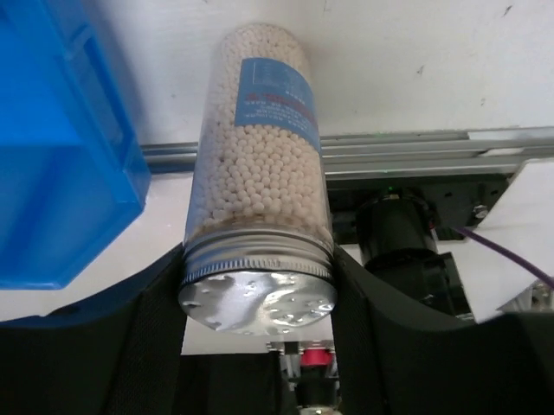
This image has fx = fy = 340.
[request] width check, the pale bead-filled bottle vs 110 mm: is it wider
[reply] no
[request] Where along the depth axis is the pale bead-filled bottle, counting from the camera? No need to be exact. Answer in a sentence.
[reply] The pale bead-filled bottle sits about 111 mm away.
